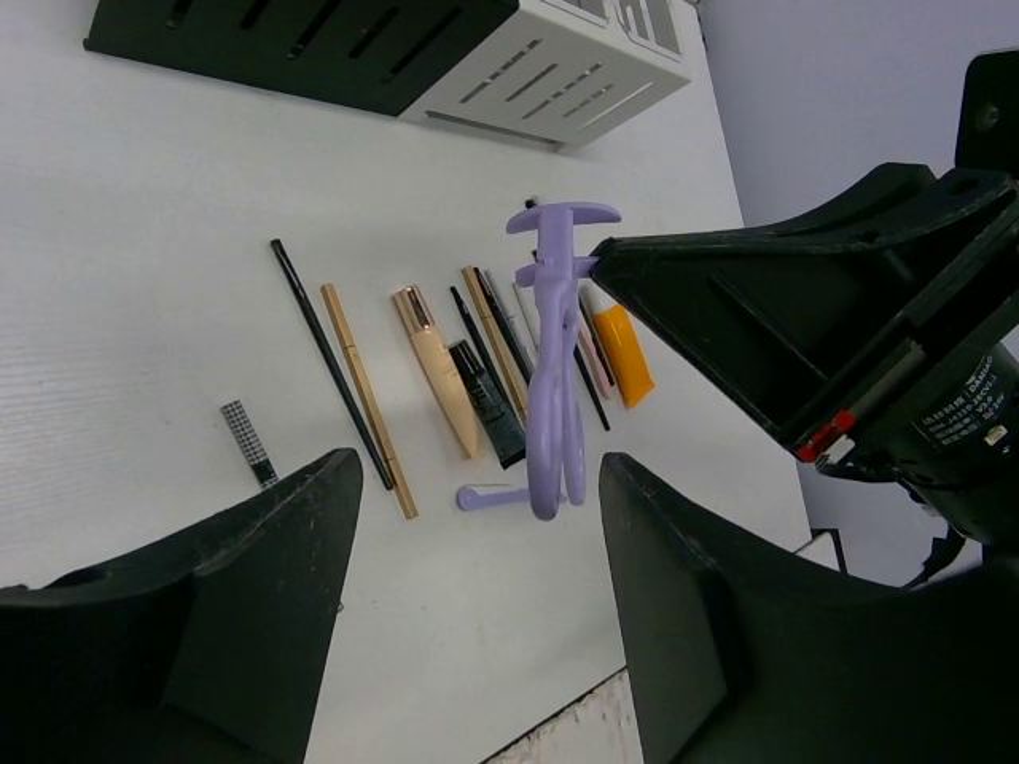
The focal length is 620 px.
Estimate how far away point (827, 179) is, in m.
0.760
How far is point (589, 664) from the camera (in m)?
0.471
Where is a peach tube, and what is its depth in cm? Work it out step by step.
Pixel: (438, 374)
Edges: (402, 290), (480, 454)
Apparent size = √((480 − 402)² + (454 − 290)²) = 182 px
Physical size ≈ 12.0 cm
Distance from the camera = focal length × physical size / apparent size = 620 × 12.0 / 182 = 40.9 cm
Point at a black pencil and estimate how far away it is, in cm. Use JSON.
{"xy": [327, 358], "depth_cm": 36.8}
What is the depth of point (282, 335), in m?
0.354
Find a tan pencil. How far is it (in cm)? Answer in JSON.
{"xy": [368, 400], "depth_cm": 38.1}
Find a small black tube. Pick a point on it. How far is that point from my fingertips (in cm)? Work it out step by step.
Where the fingertips would meet: pixel (479, 463), depth ≈ 14.9 cm
Small black tube: pixel (489, 408), depth ≈ 43.1 cm
Forward = object depth − fingertip depth = 43.1 − 14.9 = 28.2 cm
Right of the fingertips ≈ -0.4 cm
Down from the fingertips ≈ -0.6 cm
Distance = √(forward² + right² + down²) = √(28.2² + (-0.4)² + (-0.6)²) = 28.2 cm
